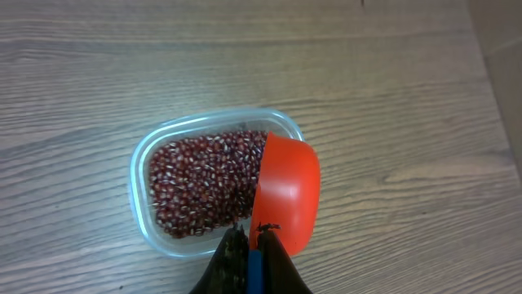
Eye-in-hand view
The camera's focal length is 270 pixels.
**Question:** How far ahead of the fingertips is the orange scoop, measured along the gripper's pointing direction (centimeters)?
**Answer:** Around 3 centimeters

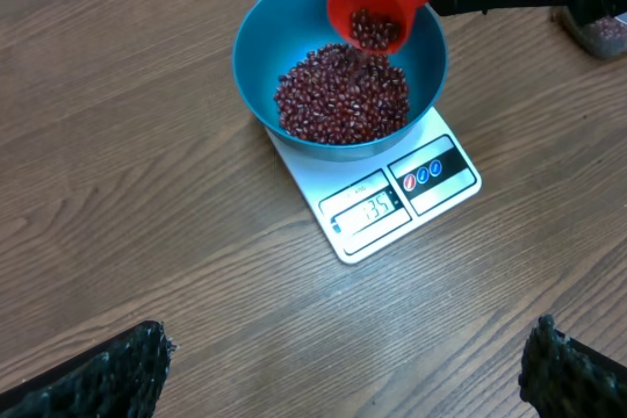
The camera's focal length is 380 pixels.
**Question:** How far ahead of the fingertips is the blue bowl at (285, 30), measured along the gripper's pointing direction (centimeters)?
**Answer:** Around 31 centimeters

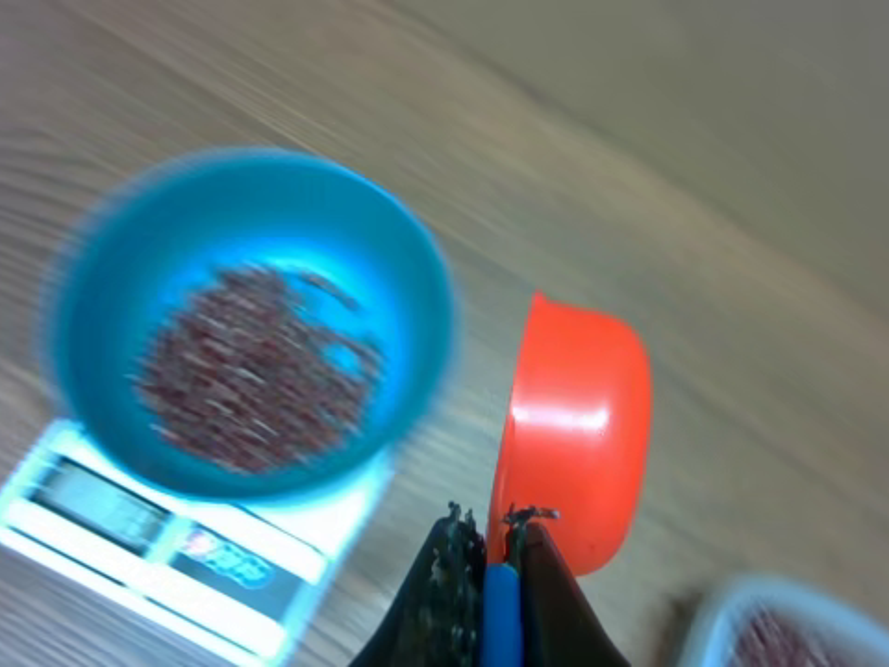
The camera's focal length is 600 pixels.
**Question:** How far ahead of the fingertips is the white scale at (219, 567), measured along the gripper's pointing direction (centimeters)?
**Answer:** Around 15 centimeters

